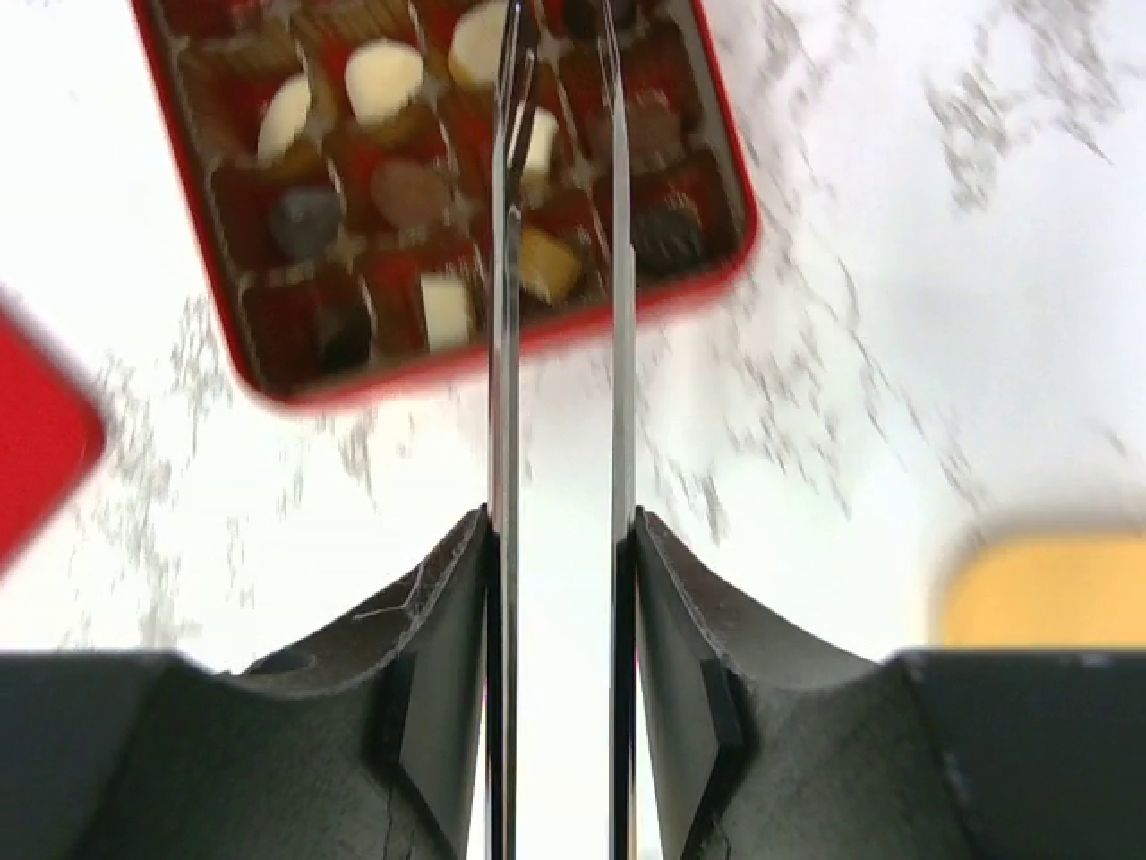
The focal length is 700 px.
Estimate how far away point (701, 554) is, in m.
0.282
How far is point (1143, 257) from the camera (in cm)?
26.0
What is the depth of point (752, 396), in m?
0.277
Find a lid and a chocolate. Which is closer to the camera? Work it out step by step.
Lid: at (49, 425), depth ≈ 30.6 cm
Chocolate: at (305, 219), depth ≈ 26.6 cm
Comparison: 26.6 < 30.6
Answer: chocolate
